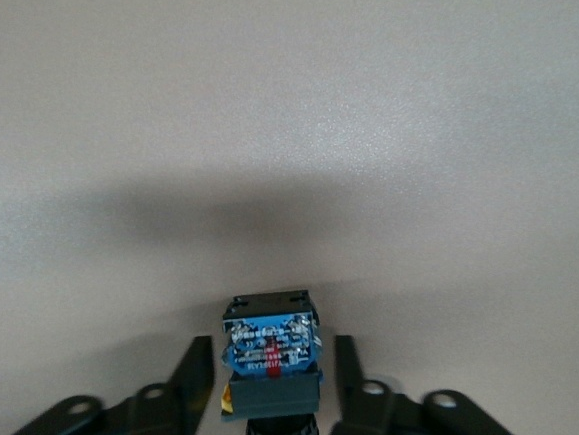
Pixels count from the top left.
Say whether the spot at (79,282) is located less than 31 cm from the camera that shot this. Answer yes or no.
Yes.
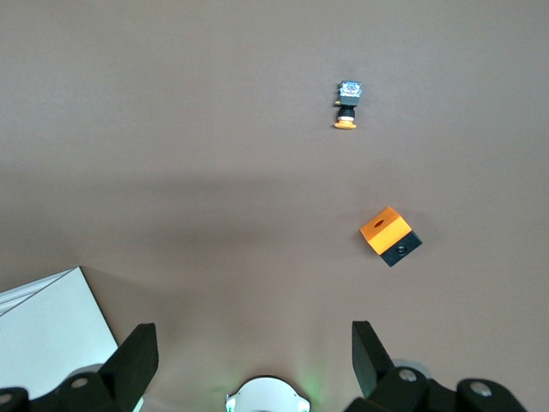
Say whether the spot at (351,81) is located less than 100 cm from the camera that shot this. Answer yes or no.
Yes.
